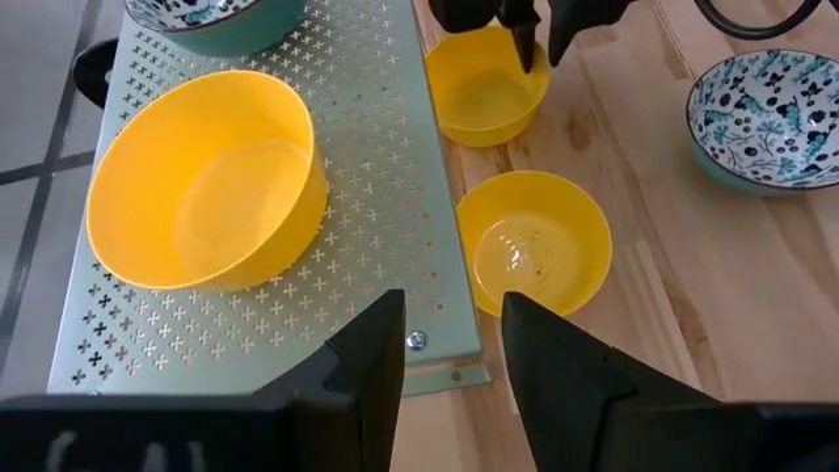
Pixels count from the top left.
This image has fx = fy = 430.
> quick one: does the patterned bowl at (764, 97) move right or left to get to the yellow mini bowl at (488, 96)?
left
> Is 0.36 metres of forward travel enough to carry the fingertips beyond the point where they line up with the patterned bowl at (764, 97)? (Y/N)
Y.
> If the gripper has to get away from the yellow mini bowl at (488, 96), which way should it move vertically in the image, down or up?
down
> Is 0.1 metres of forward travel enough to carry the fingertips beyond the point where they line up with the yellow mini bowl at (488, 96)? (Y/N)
N.
